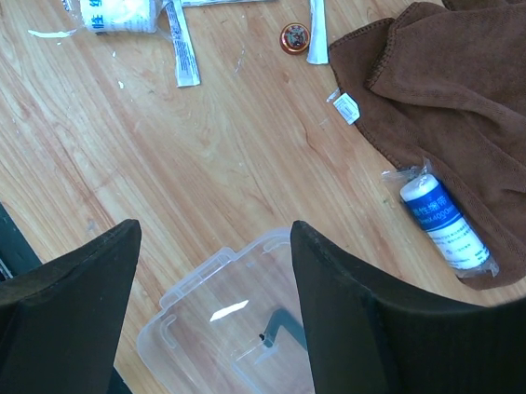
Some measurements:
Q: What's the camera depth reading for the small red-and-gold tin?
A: ~30.9 centimeters
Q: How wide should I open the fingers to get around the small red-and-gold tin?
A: ~2.6 centimeters
